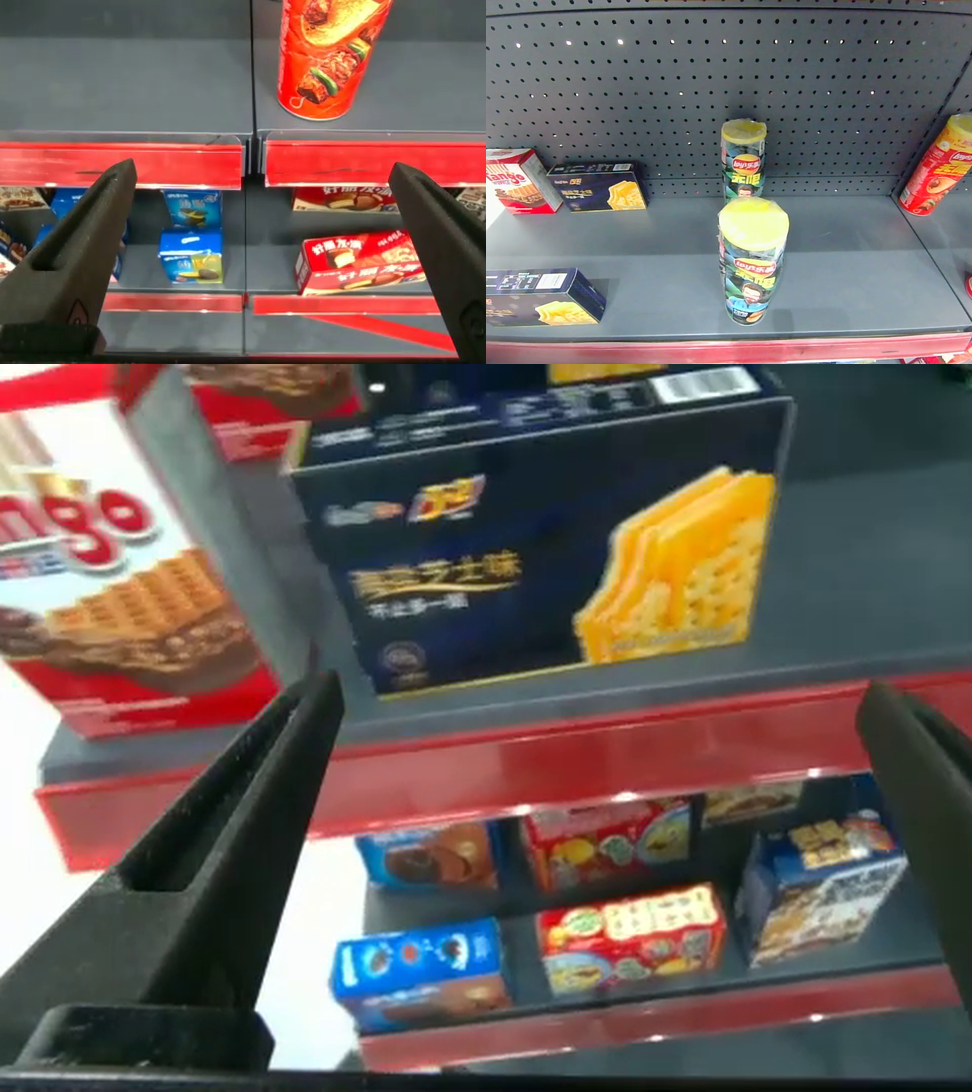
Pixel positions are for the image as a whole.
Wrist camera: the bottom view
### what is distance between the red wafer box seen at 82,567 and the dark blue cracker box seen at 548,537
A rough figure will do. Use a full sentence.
The estimated distance from the dark blue cracker box seen at 548,537 to the red wafer box seen at 82,567 is 151 millimetres.

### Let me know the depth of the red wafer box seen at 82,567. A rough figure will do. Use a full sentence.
The red wafer box seen at 82,567 appears at a camera distance of 225 millimetres.

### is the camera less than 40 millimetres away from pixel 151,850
no

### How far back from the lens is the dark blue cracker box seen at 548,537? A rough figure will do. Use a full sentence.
The dark blue cracker box seen at 548,537 appears at a camera distance of 224 millimetres.

